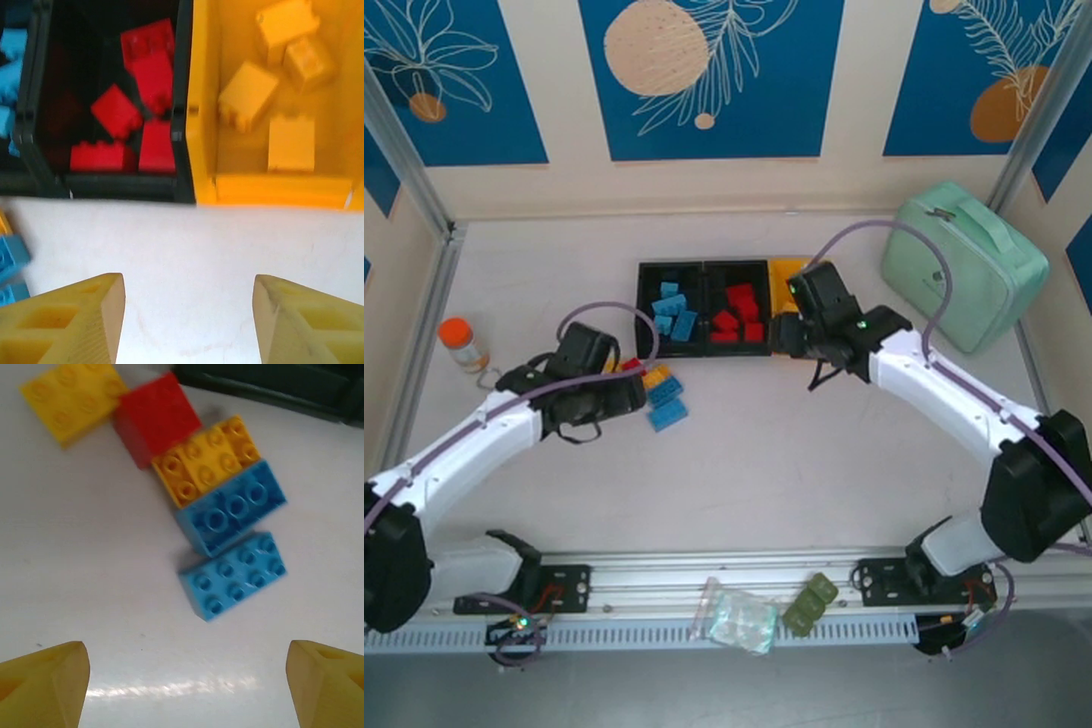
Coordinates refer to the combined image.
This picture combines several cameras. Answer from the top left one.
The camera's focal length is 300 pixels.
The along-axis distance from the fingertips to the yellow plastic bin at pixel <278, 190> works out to 114 mm.
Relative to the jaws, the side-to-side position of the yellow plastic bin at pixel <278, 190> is 62 mm right.
